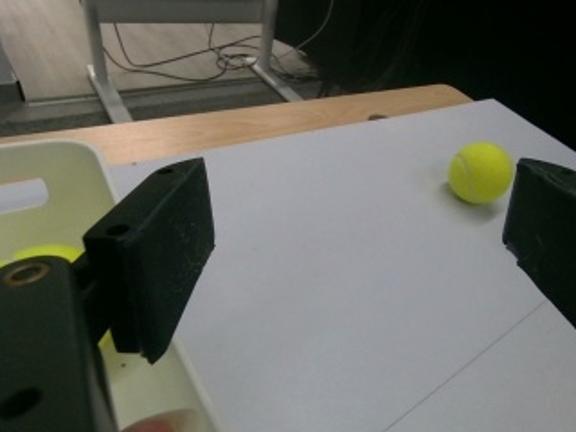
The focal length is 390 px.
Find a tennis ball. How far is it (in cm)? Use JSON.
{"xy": [481, 166], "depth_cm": 39.6}
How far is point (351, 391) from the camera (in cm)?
24.8
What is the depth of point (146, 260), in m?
0.073
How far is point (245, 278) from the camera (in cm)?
29.3
